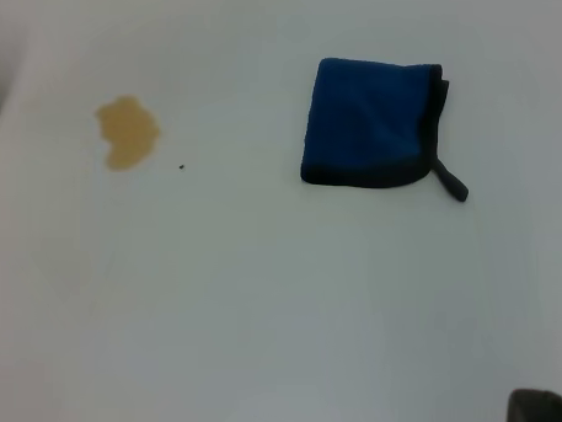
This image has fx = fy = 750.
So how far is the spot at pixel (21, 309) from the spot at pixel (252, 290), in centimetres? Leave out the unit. 16.3
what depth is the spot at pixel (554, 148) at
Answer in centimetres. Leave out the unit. 58.6
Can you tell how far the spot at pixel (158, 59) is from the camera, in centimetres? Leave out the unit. 66.8
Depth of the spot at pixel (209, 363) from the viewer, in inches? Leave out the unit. 19.8
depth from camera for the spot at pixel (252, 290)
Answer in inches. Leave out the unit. 20.9
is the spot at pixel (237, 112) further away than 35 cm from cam Yep
